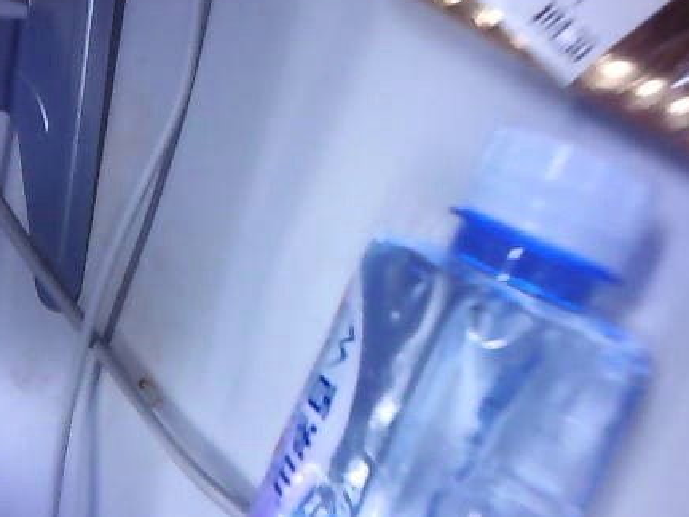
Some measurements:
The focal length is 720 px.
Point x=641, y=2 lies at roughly 15 cm from the camera.
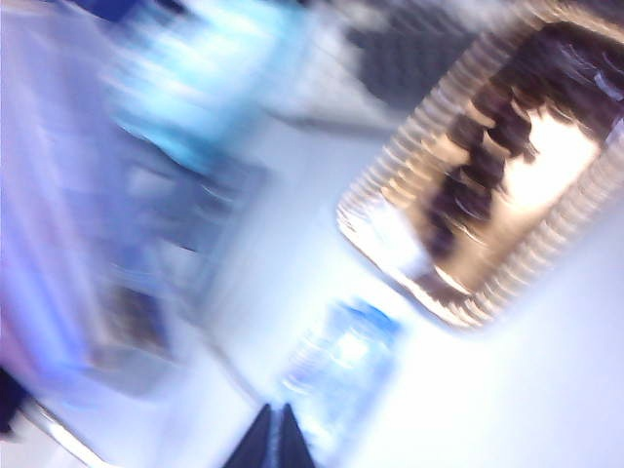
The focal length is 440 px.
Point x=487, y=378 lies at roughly 30 cm from the camera.
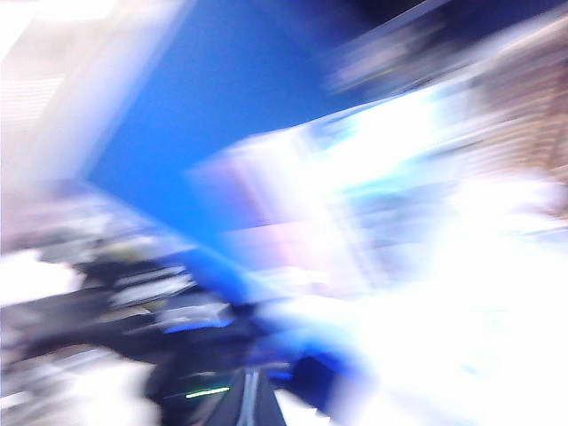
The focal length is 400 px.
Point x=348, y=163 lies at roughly 76 cm from the camera.
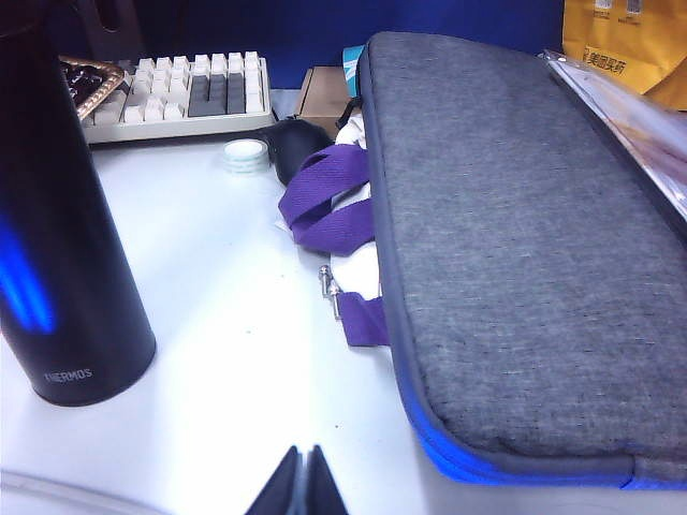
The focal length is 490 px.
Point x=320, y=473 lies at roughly 9 cm from the camera.
